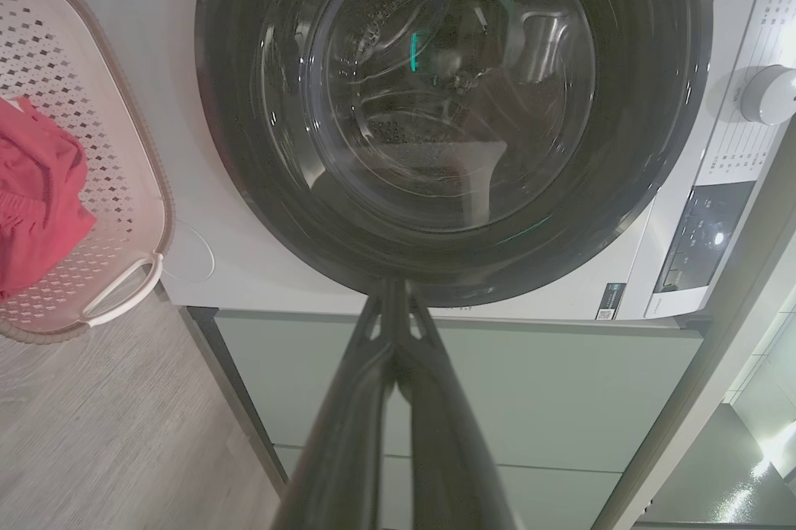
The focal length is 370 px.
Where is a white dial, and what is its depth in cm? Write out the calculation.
Pixel: (774, 97)
Edges: (766, 123), (782, 65)
Size in pixels = √((782 − 766)² + (123 − 65)²) = 60 px
Real size ≈ 5.5 cm
Depth = focal length × real size ÷ size in pixels = 370 × 5.5 ÷ 60 = 33.9 cm
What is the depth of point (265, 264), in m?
0.55
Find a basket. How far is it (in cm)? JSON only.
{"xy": [18, 28], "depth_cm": 33.4}
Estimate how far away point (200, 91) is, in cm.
38.2
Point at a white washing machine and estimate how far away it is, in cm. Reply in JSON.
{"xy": [655, 216], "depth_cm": 44.8}
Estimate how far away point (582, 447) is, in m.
0.74
